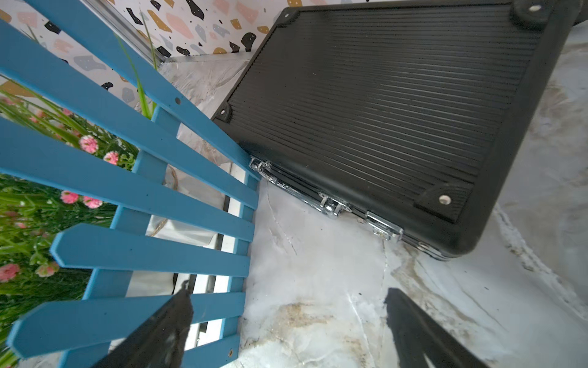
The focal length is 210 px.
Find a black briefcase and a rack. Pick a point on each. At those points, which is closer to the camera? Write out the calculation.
Black briefcase: pixel (382, 105), depth ≈ 17.8 cm
Rack: pixel (152, 251), depth ≈ 14.6 cm
Depths: 14.6 < 17.8
Answer: rack
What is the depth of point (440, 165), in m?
0.143
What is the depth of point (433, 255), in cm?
16.5
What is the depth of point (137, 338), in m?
0.066
